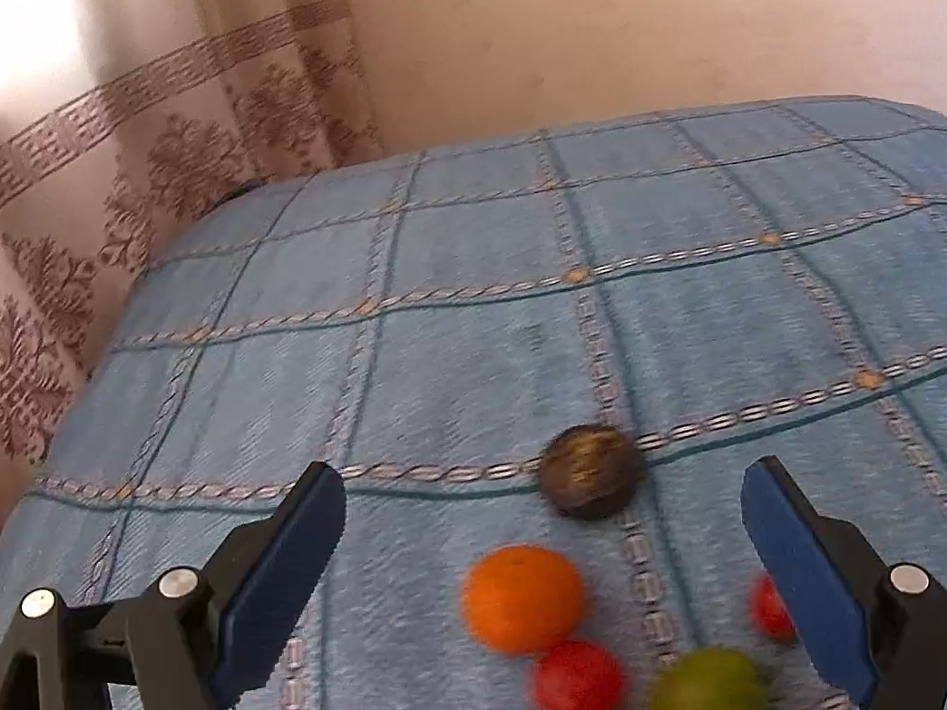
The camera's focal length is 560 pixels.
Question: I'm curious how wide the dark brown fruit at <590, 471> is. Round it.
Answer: 4 centimetres.

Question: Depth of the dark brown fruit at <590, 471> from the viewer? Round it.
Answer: 20 centimetres.

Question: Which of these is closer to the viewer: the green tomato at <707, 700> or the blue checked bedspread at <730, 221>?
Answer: The green tomato.

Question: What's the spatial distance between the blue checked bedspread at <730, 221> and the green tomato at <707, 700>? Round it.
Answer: 30 centimetres.

